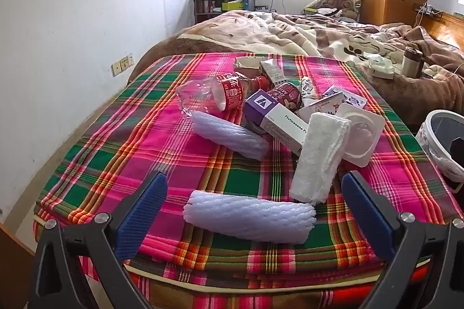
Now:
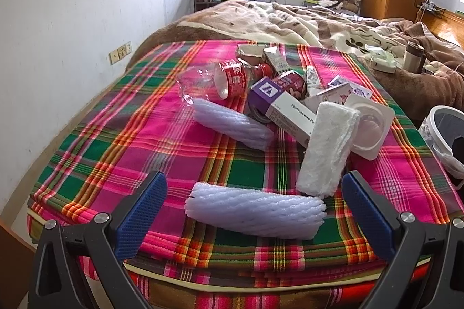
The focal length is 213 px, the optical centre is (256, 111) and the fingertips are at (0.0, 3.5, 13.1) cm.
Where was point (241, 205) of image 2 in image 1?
[235, 211]
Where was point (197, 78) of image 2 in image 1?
[196, 91]
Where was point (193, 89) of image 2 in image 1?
[192, 102]
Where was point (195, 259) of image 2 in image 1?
[192, 261]
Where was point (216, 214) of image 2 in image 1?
[212, 219]
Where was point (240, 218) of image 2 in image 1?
[234, 223]
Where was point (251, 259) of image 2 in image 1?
[245, 262]
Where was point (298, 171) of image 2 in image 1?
[291, 179]
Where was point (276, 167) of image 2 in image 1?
[271, 175]
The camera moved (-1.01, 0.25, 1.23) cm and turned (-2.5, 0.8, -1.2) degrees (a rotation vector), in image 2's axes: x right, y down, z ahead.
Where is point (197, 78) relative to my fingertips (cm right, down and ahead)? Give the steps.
Match in image 1: (196, 91)
Lens distortion: small
Without the rotation = (196, 91) rotated by (2.5, -0.8, 1.2) degrees = (193, 80)
Disparity in x = 193 - 197 = -4 px, too small to triangulate
Depth ≈ 30.5 cm
Right of the camera ≈ -8.8 cm
Down from the camera ≈ -5.0 cm
Offset = (right, down, depth) - fingertips = (-8.8, -5.0, 30.5) - (0.0, 3.5, 13.1) = (-8.8, -8.5, 17.4) cm
Is that point where the fingertips would close? no
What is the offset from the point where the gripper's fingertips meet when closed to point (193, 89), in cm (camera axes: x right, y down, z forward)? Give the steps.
Match in image 1: (192, 102)
Lens distortion: small
Without the rotation = (192, 102) rotated by (2.5, -0.8, 1.2) degrees = (189, 91)
Disparity in x = 189 - 193 = -4 px, too small to triangulate
Depth ≈ 30.0 cm
Right of the camera ≈ -9.2 cm
Down from the camera ≈ -3.2 cm
Offset = (right, down, depth) - fingertips = (-9.2, -3.2, 30.0) - (0.0, 3.5, 13.1) = (-9.2, -6.7, 16.9) cm
Is that point where the fingertips would close? no
